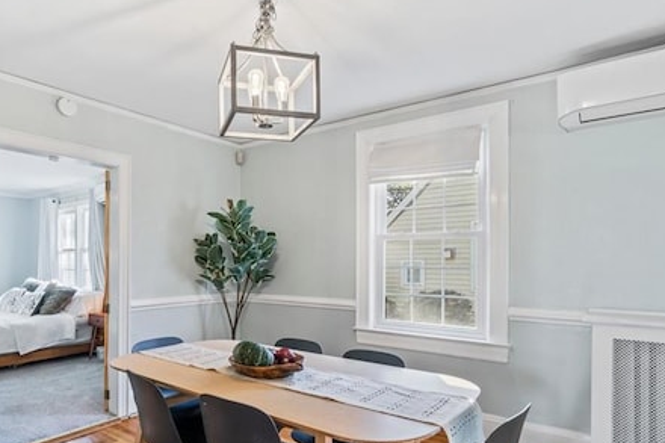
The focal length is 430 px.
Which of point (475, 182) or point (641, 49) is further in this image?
point (475, 182)

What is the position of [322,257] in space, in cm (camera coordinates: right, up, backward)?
(-11, -34, -395)

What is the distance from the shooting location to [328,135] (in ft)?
13.2

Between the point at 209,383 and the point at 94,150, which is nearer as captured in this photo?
the point at 209,383

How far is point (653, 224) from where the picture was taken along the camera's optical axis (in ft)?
9.09

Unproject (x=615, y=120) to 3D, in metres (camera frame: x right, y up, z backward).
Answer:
(1.60, 0.56, -2.76)

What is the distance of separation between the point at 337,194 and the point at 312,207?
0.98 feet

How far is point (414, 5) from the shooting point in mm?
2252

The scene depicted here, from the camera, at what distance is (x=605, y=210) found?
9.52 feet

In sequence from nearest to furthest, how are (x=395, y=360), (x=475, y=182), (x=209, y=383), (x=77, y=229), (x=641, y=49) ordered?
(x=209, y=383), (x=395, y=360), (x=641, y=49), (x=475, y=182), (x=77, y=229)

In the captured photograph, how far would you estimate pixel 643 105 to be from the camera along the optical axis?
2596 mm

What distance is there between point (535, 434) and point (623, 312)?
1001 mm

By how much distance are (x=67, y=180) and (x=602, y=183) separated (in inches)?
257

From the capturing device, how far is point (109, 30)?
2.28 metres

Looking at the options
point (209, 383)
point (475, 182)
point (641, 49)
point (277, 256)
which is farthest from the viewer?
point (277, 256)

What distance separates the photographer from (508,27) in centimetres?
253

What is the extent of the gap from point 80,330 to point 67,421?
92.8 inches

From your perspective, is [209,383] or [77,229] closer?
[209,383]

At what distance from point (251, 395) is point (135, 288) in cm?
219

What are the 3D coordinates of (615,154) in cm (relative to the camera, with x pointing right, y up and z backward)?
(168, 38, -289)

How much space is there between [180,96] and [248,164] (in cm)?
138

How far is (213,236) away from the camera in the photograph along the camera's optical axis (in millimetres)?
3937

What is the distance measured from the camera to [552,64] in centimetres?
300
